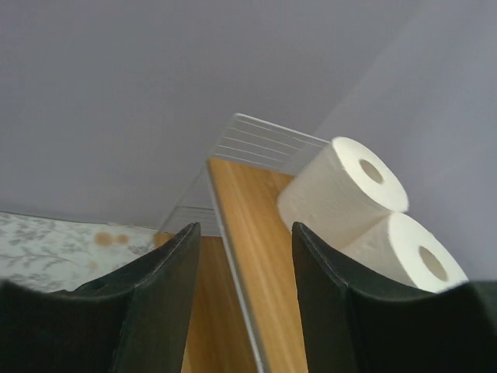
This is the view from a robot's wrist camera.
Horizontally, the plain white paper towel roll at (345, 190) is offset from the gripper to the right.
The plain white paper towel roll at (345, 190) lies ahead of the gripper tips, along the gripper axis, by 11 centimeters.
